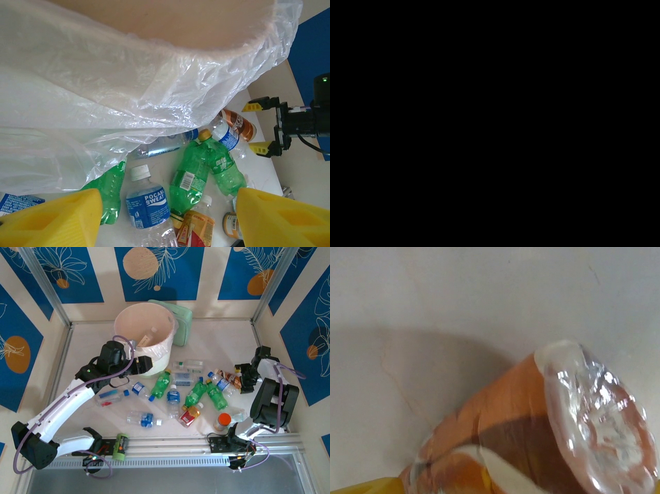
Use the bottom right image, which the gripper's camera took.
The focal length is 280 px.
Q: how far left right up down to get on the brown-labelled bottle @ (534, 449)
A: Right: 0.0 in, then up: 1.0 in.
